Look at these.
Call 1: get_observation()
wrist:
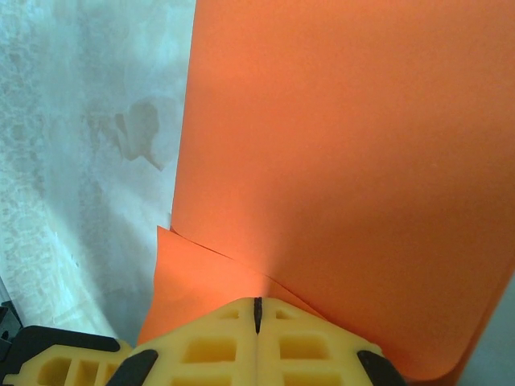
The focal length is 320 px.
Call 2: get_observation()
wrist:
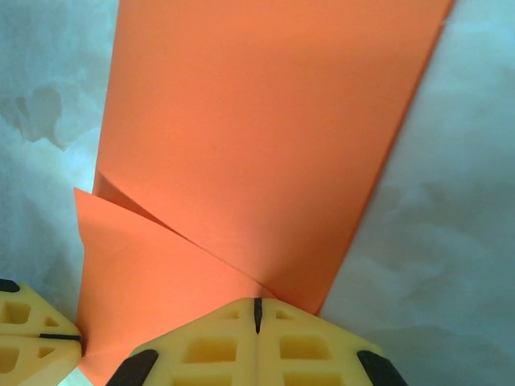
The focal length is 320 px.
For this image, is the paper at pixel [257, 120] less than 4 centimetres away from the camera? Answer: no
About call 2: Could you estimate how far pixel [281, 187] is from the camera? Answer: 8.8 centimetres
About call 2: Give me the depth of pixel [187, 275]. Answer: 10.9 centimetres
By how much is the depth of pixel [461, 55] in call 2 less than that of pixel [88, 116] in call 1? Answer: 10.8 centimetres
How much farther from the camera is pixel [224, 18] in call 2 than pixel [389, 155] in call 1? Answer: 2.5 centimetres
